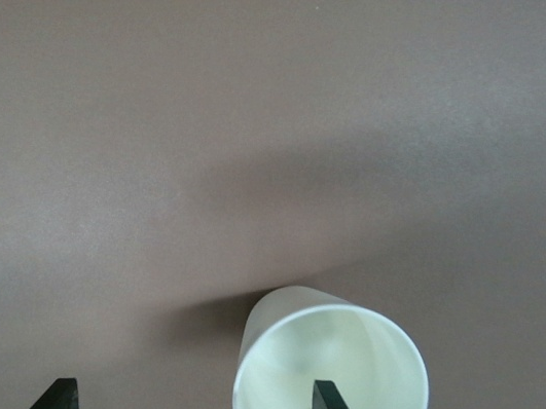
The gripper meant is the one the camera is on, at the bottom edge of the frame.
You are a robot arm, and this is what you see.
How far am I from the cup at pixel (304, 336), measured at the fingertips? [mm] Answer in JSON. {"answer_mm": 95}
